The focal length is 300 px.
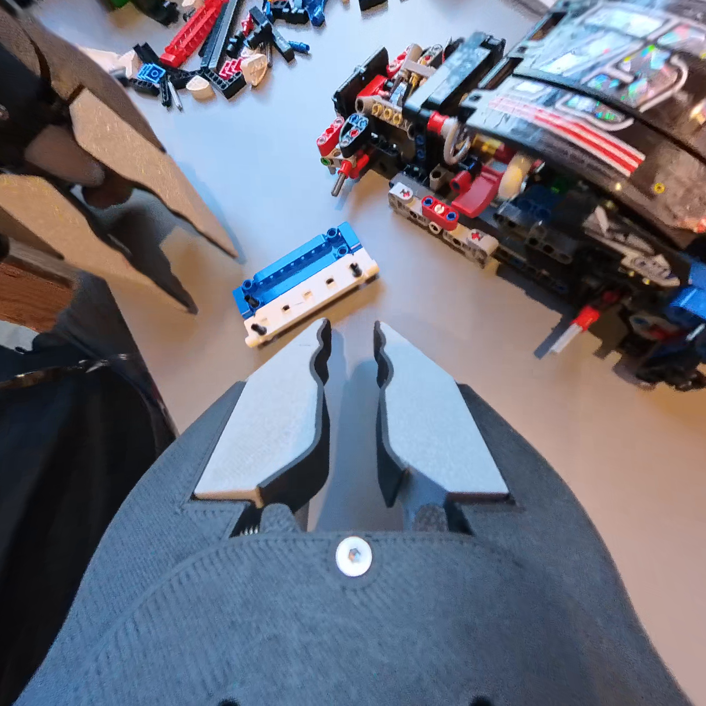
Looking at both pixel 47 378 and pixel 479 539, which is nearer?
pixel 479 539

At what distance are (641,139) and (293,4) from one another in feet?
1.10

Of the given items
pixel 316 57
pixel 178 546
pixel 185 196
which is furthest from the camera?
pixel 316 57

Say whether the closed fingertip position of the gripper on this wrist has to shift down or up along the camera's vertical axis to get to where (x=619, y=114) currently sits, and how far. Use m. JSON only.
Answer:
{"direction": "up", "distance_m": 0.063}

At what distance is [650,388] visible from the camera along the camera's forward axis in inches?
5.20

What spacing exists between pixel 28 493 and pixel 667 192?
0.31 m

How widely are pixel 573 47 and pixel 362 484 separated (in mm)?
198

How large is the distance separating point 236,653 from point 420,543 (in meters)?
0.03

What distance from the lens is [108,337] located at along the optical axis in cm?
23.4

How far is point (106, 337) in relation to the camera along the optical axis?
0.767 feet

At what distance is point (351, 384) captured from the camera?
16.8cm

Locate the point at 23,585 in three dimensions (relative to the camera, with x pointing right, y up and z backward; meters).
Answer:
(-0.169, -0.119, -0.152)

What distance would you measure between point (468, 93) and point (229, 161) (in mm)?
187

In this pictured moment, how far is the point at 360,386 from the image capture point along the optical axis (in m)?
0.17

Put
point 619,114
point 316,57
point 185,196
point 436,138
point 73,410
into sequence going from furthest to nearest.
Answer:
point 316,57 > point 73,410 > point 185,196 > point 436,138 > point 619,114

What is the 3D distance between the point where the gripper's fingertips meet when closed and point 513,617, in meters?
0.12

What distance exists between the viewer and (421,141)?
150 mm

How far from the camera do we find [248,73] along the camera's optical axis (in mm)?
248

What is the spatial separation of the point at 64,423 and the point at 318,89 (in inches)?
11.99

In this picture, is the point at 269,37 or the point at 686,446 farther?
the point at 269,37

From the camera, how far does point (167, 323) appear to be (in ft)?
0.70

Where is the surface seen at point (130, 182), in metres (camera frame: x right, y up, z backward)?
(-0.126, 0.096, -0.167)

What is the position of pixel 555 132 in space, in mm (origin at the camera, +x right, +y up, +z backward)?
(68, 74, -100)

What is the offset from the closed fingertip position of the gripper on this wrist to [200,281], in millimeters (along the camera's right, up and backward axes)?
(-111, 38, -64)

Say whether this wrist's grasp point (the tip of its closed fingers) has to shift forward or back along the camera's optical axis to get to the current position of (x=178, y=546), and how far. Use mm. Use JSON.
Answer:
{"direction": "back", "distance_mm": 98}

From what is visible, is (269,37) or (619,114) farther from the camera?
(269,37)

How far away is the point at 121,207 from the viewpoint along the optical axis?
26.0cm
